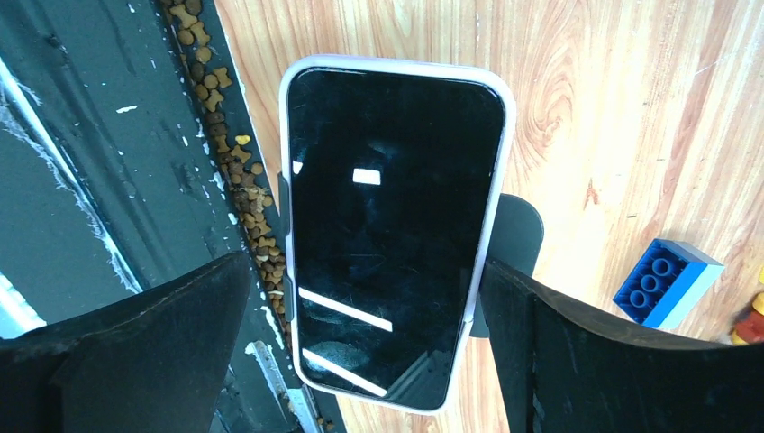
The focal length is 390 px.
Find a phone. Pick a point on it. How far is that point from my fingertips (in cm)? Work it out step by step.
Where the fingertips would meet: pixel (362, 261), depth ≈ 14.9 cm
Phone: pixel (396, 125), depth ≈ 11.9 cm
Ahead = object depth − fingertip depth = 11.9 − 14.9 = -3.0 cm
Right of the fingertips ≈ 1.2 cm
Down from the fingertips ≈ -4.5 cm
Distance = √(ahead² + right² + down²) = √((-3.0)² + 1.2² + (-4.5)²) = 5.5 cm
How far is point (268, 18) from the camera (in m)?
0.167
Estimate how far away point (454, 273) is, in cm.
13.7
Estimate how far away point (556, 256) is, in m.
0.283
